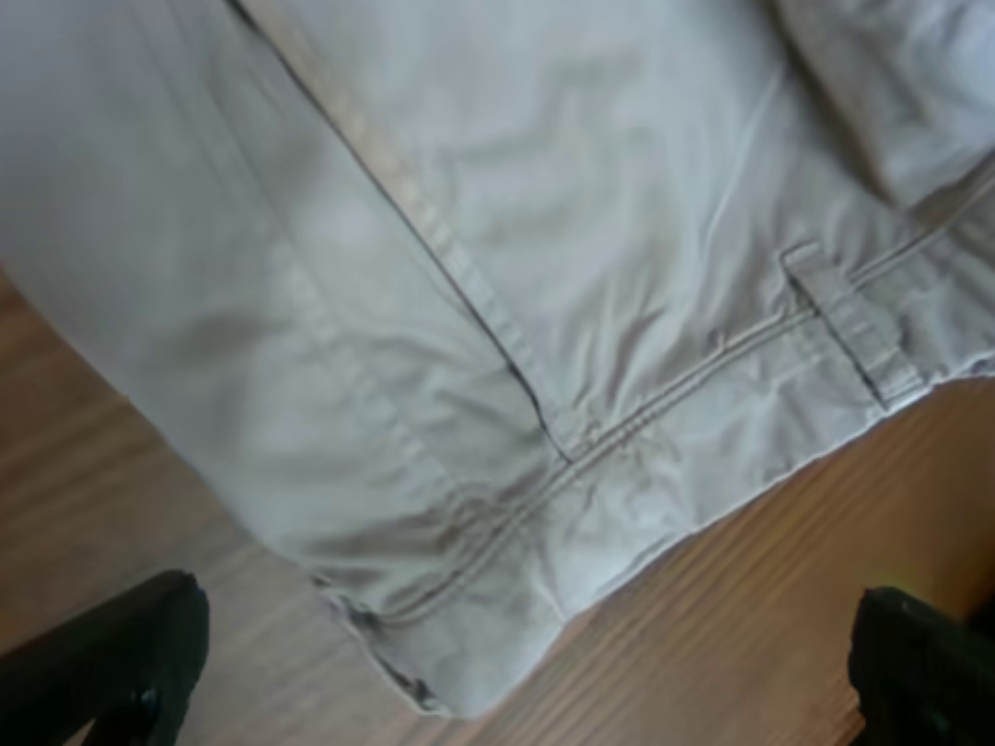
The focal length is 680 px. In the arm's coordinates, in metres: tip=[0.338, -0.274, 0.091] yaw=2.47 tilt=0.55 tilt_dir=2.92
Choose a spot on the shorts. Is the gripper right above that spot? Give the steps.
Shorts: at (552, 352)
Where the gripper would land: (350, 422)
Error right in the image ≈ 0.061 m
Error up in the image ≈ 0.013 m
Image right, in the arm's axes = (cos(yaw), sin(yaw)) = (cos(2.47), sin(2.47)) = (-0.783, 0.622)
Image up, in the arm's axes = (-sin(yaw), cos(yaw)) = (-0.622, -0.783)
Move = error right × image right + error up × image up = 0.061 × (-0.783, 0.622) + 0.013 × (-0.622, -0.783) = (-0.056, 0.028) m
Target = tip + move = (0.338, -0.274) + (-0.056, 0.028) = (0.282, -0.246) m
Distance to move = √((-0.056)² + 0.028²) = 0.063 m
Lined up (within 0.02 m)? 0.063 ≥ 0.02, so no
